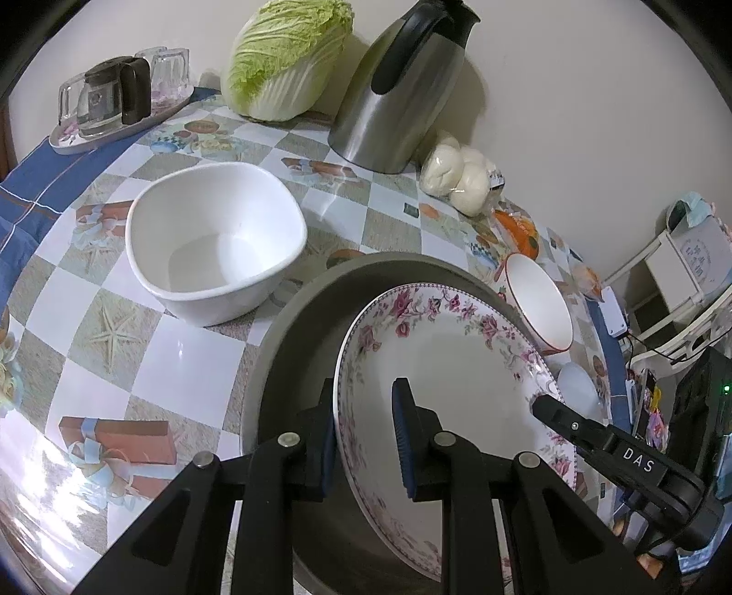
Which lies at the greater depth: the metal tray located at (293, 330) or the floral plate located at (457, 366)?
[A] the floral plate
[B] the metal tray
A

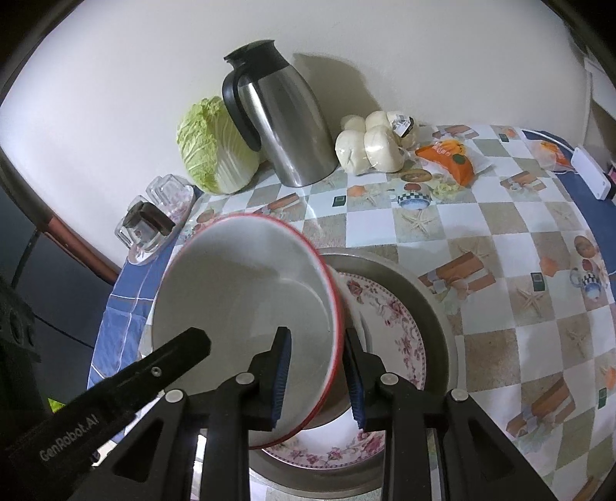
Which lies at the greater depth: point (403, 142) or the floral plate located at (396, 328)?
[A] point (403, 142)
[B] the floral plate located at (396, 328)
A

